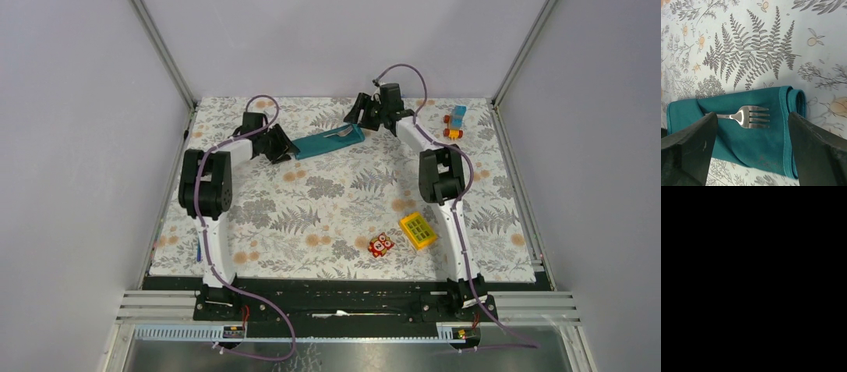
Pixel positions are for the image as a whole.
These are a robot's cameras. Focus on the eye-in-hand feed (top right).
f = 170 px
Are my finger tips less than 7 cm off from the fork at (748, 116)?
Yes
